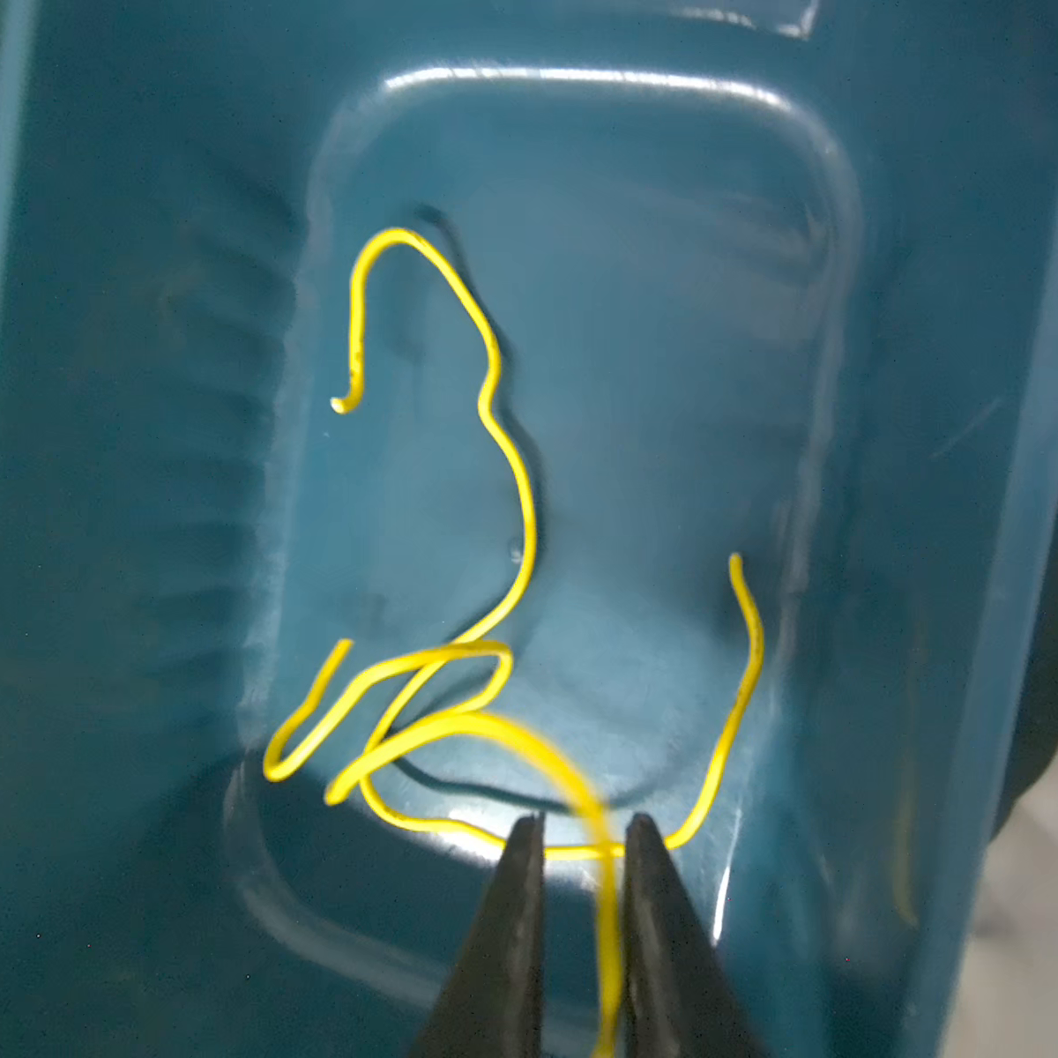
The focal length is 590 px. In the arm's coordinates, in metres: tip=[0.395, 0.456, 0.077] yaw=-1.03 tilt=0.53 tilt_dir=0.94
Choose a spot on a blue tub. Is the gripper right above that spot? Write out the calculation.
Blue tub: pixel (768, 211)
Going straight down, the gripper lands at: (619, 744)
Offset right in the image ≈ 0.034 m
Offset up in the image ≈ 0.113 m
Image right, in the arm's axes = (cos(yaw), sin(yaw)) = (cos(-1.03), sin(-1.03)) = (0.515, -0.857)
Image up, in the arm's axes = (-sin(yaw), cos(yaw)) = (0.857, 0.515)
Move = offset right × image right + offset up × image up = 0.034 × (0.515, -0.857) + 0.113 × (0.857, 0.515) = (0.114, 0.029) m
Target = tip + move = (0.395, 0.456) + (0.114, 0.029) = (0.509, 0.485) m
Distance to move = √(0.114² + 0.029²) = 0.118 m
Lined up (within 0.02 m)? 0.118 ≥ 0.02, so no
